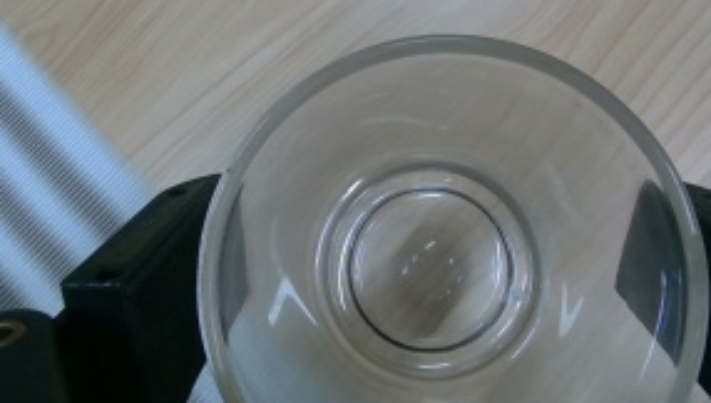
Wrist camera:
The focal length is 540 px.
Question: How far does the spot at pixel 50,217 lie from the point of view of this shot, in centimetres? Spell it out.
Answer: Twenty-one centimetres.

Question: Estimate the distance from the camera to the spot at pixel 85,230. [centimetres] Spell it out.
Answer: Twenty centimetres.

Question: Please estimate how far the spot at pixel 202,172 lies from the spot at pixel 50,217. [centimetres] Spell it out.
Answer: Six centimetres.

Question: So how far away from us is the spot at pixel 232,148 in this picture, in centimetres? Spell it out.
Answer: Twenty centimetres.

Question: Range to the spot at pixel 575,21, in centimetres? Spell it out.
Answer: Nineteen centimetres.

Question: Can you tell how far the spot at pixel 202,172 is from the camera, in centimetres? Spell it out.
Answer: Twenty centimetres.

